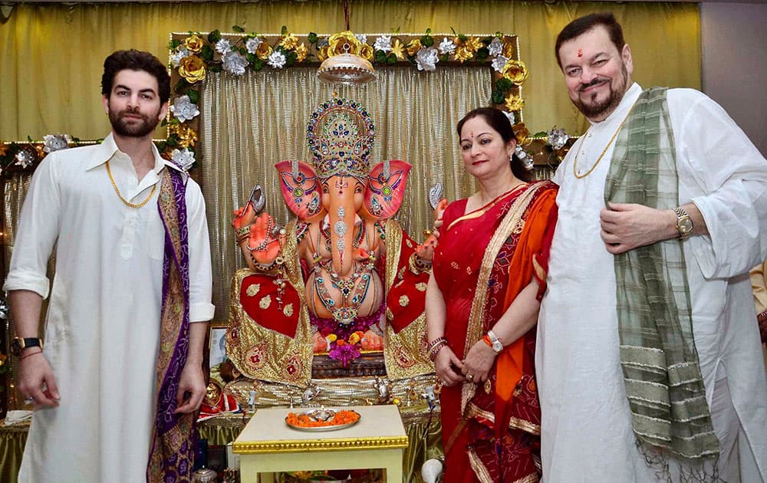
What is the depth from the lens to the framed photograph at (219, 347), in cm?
411.3
